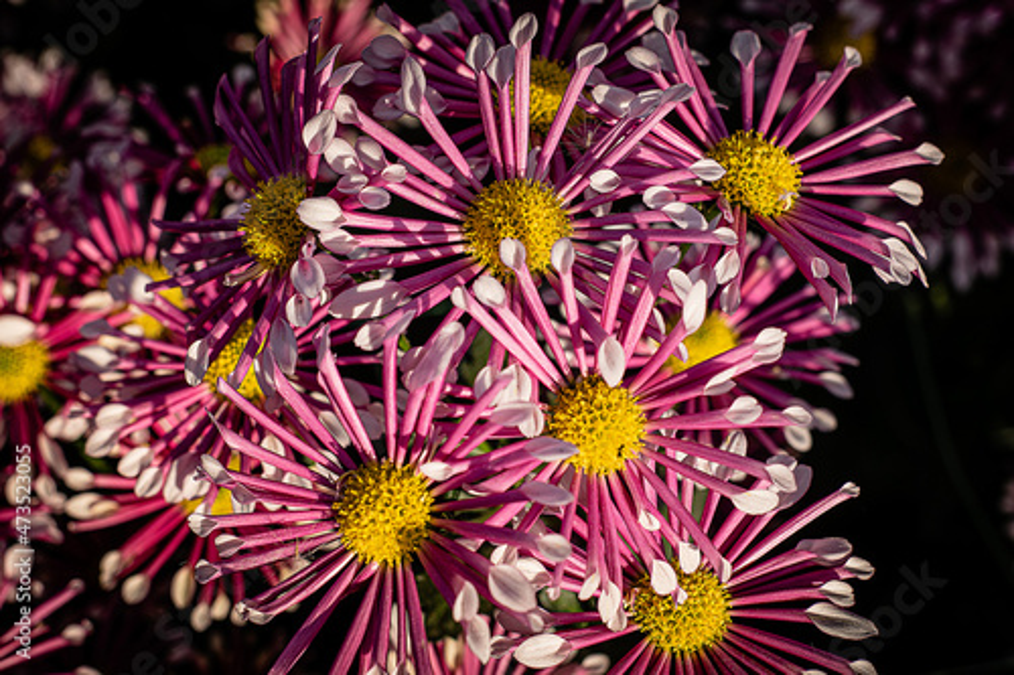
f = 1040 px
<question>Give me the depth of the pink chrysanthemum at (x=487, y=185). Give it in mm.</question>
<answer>184</answer>
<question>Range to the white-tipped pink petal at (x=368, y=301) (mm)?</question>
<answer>159</answer>
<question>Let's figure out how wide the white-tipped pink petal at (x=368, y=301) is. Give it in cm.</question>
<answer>0.5</answer>
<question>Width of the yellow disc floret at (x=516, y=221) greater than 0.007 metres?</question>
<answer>Yep</answer>
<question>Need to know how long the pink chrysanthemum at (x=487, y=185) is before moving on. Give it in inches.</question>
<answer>2.6</answer>
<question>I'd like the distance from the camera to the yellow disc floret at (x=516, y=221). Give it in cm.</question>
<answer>17.2</answer>
